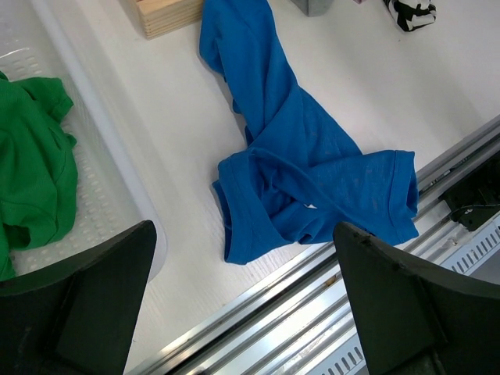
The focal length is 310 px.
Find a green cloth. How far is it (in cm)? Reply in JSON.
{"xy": [39, 175], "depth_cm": 30.3}
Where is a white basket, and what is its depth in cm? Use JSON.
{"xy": [113, 201], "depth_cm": 35.7}
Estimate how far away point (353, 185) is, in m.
0.388
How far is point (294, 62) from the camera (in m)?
0.436
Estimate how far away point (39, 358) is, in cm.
6.9
